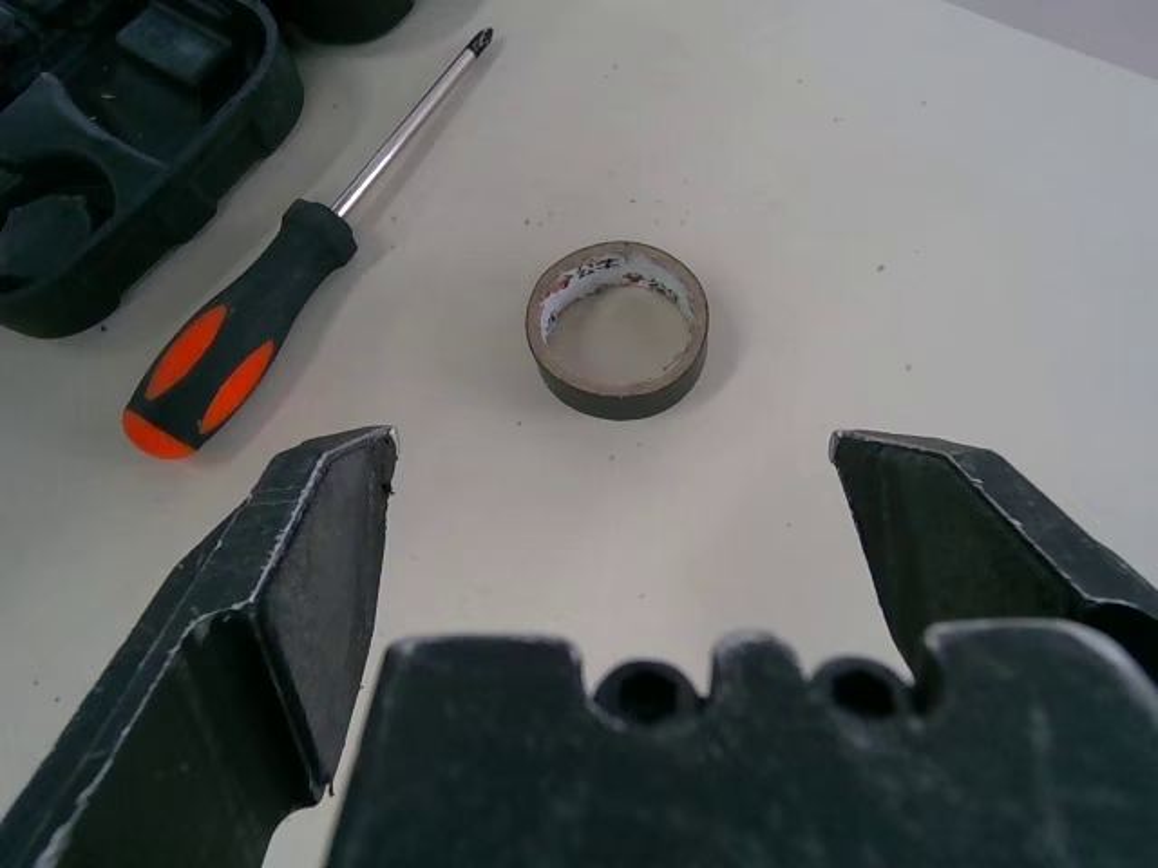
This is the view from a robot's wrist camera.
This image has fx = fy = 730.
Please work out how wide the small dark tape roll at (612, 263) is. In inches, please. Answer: 2.0
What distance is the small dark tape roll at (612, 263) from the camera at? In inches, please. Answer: 8.7
